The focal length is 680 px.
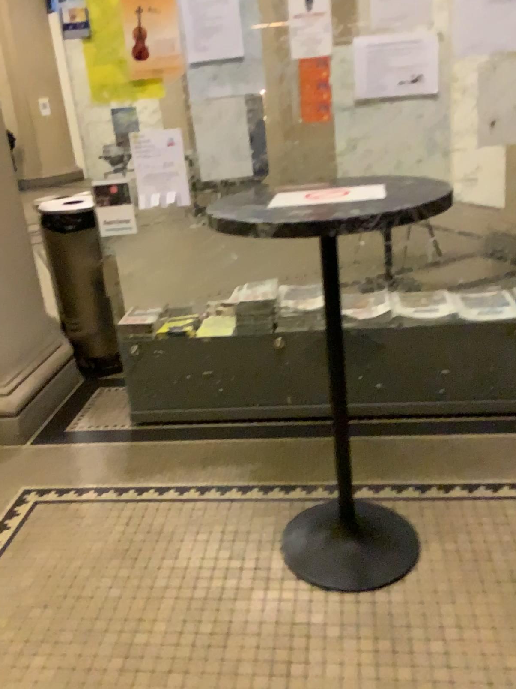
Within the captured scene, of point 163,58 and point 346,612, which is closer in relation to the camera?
point 346,612

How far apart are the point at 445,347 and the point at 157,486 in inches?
51.3

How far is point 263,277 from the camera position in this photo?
283 centimetres

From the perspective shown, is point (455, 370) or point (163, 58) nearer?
point (163, 58)

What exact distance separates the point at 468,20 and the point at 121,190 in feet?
4.71

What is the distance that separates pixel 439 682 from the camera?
1690 millimetres

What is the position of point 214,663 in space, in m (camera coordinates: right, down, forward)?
(-0.11, 0.83, 1.80)

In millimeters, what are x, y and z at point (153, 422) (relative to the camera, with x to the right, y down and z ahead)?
(-472, 351, 3071)

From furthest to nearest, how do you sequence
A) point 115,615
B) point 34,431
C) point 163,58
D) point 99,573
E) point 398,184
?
point 34,431, point 163,58, point 99,573, point 115,615, point 398,184

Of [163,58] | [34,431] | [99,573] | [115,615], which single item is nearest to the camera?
[115,615]

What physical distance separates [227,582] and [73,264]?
203 cm

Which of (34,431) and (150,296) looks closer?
(150,296)

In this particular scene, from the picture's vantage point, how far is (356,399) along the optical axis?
2.96 meters

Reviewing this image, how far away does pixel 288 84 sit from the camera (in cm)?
249

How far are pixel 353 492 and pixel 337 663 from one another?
74cm

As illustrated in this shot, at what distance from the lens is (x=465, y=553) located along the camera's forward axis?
210 cm

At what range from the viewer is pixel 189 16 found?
2421 mm

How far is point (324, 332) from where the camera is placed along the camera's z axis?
230 centimetres

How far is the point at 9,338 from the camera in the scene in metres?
3.20

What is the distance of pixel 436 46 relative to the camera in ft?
7.79

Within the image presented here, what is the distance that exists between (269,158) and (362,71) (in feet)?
1.54

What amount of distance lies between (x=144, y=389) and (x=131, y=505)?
0.67 m

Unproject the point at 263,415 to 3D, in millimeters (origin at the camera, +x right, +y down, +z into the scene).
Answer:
(22, 315, 3017)
